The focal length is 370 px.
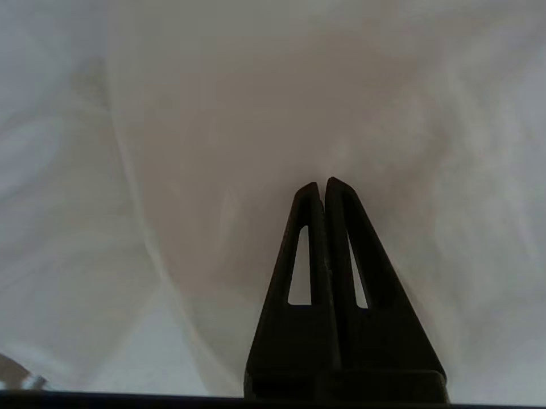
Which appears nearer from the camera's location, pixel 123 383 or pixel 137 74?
pixel 137 74

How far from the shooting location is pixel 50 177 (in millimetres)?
205

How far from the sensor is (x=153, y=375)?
235mm

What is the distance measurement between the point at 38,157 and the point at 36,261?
0.06 metres

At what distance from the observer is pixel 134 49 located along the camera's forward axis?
0.662 feet

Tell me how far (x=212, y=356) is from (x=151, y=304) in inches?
1.90

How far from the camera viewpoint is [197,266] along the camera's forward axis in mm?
209

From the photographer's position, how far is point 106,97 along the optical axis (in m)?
0.21

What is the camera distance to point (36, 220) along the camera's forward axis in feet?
0.67

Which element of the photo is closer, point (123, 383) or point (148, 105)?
point (148, 105)

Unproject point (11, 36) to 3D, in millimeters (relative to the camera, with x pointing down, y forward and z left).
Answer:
(-86, 197, 133)

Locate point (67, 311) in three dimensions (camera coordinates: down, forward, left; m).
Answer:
(0.061, 0.217, 0.118)

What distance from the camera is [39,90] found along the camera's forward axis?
202 millimetres

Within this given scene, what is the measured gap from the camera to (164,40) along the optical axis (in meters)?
0.19

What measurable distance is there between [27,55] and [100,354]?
0.17 meters

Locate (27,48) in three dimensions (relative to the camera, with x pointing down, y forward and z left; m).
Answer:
(-0.082, 0.200, 0.127)

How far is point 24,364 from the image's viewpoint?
0.736 feet

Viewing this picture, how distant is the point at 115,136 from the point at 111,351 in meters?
0.13

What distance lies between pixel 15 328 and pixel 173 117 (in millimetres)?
151
